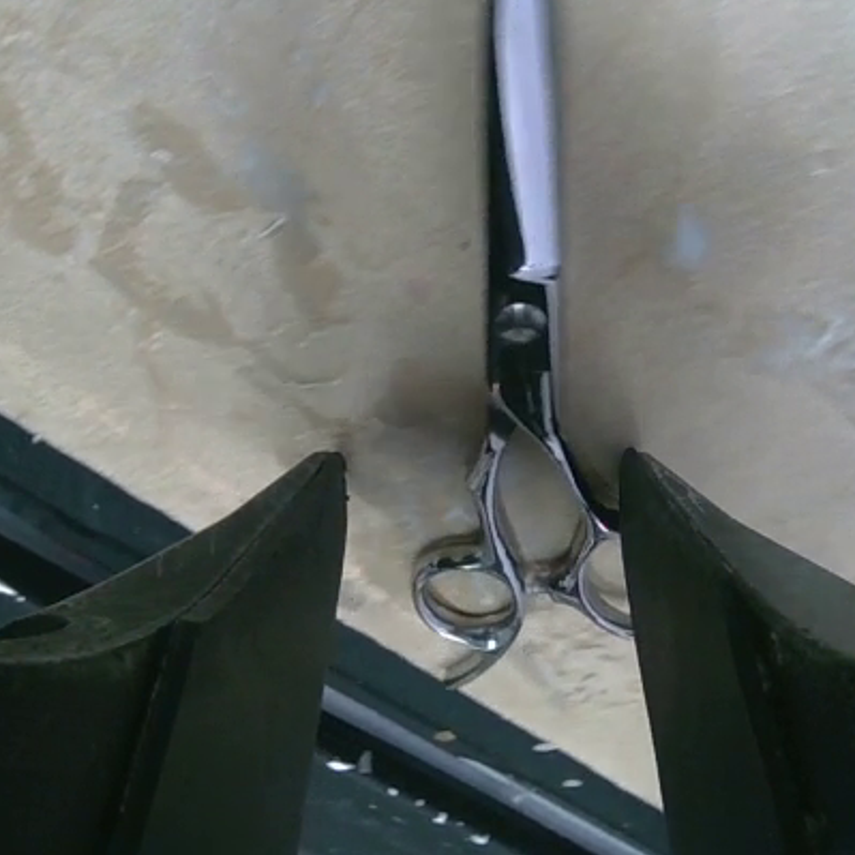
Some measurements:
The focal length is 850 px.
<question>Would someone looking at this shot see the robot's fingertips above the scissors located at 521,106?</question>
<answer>no</answer>
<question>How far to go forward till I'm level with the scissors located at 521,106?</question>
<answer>0.7 inches</answer>
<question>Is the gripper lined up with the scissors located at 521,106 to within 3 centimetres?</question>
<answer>no</answer>
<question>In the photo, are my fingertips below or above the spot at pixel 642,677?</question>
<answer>above</answer>
